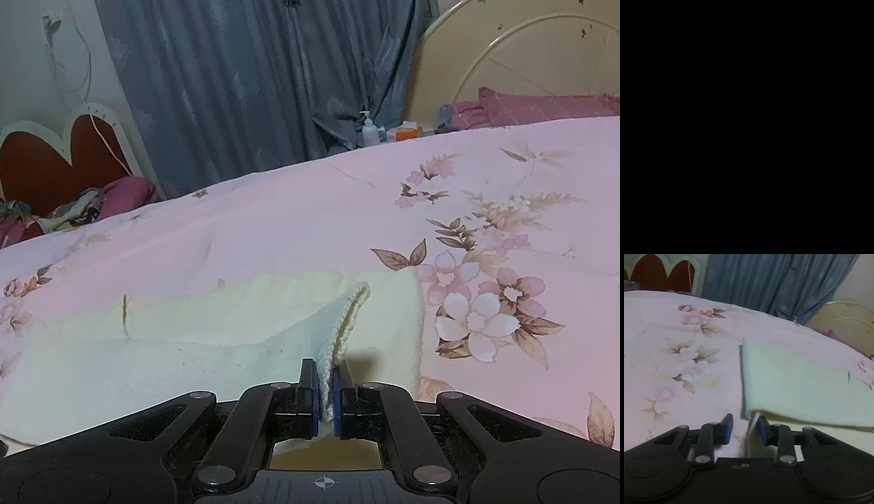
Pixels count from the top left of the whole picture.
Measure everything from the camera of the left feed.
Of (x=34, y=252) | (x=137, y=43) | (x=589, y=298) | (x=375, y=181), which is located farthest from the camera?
(x=137, y=43)

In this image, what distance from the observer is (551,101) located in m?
1.256

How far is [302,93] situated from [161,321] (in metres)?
1.308

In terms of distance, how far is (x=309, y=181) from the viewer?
454 millimetres

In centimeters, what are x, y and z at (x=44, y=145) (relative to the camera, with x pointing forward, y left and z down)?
(155.5, 144.3, -60.5)

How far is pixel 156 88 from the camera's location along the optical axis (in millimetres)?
1405

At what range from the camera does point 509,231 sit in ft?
0.968

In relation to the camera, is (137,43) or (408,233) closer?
(408,233)

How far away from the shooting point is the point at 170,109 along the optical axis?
1451 millimetres

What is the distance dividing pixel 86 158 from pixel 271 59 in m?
1.065

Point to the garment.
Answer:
[153, 363]

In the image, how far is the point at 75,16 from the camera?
1231 mm

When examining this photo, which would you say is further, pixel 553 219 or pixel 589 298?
pixel 553 219

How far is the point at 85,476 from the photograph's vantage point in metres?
0.046

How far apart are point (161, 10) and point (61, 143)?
2.887 feet

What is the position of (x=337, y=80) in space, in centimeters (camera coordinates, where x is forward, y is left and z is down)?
(139.6, -10.8, -70.9)

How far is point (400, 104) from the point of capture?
138.0cm

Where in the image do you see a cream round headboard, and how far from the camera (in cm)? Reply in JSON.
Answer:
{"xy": [546, 48], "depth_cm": 118.4}

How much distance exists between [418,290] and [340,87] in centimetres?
135.0

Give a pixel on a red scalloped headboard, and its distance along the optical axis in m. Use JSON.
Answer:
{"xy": [54, 161], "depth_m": 1.596}
